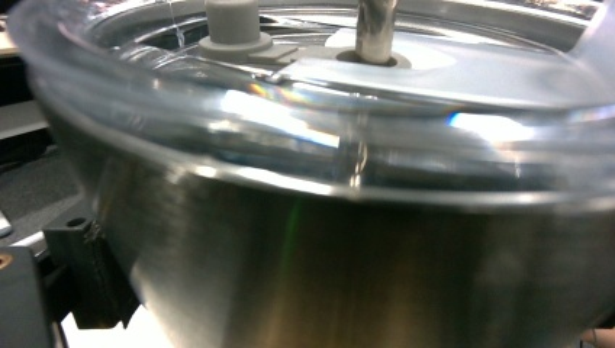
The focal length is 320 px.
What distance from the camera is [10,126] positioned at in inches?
54.75
